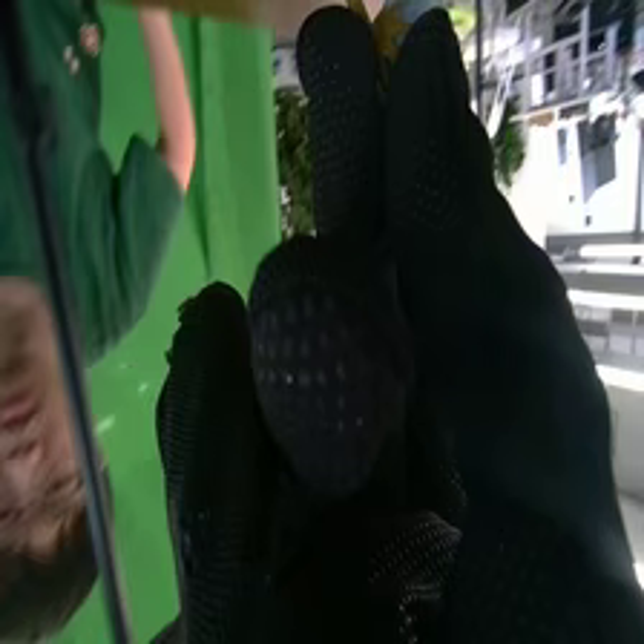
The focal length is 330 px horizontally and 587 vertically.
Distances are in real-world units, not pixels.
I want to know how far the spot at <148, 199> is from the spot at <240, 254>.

60.5 cm

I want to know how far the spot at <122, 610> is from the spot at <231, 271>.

85.4 cm

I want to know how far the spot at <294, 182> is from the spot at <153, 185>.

161.5 cm

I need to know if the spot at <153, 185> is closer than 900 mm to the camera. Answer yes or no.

yes

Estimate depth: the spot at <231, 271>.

117.9 cm

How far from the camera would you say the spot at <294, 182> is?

215.3 cm

